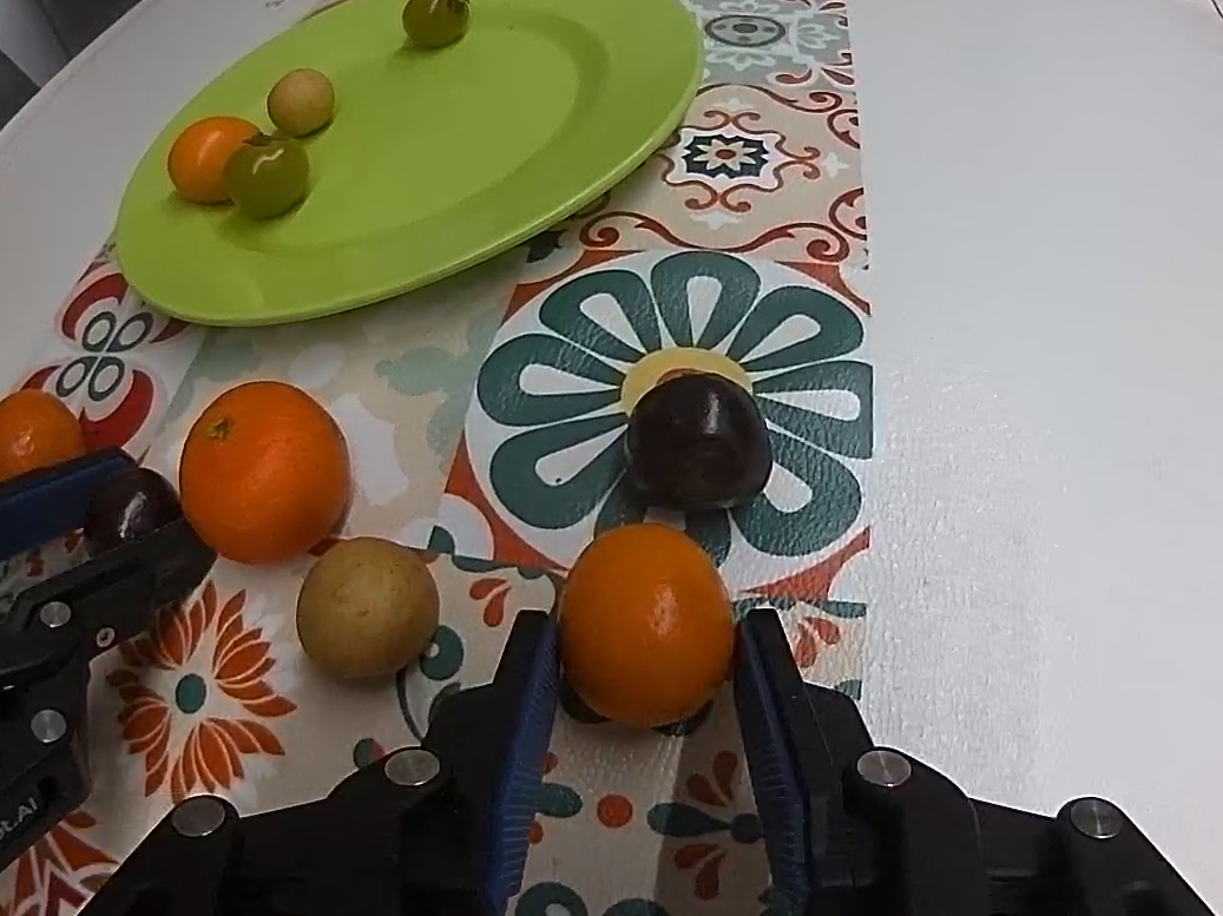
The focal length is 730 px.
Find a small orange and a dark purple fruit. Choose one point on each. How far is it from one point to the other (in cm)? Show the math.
Small orange: at (645, 621), depth ≈ 11.0 cm
Dark purple fruit: at (697, 446), depth ≈ 13.5 cm
Gap across the image ≈ 2.8 cm
Depth gap = 13.5 - 11.0 = 2.5 cm
Total distance = √(gap across the image² + depth gap²) = √(2.8² + 2.5²) = 3.8 cm
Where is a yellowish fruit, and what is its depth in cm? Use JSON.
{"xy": [370, 600], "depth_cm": 12.0}
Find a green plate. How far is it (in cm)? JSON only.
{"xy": [455, 153], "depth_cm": 21.8}
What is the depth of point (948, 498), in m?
0.15
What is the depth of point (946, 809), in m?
0.07
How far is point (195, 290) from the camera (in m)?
0.18
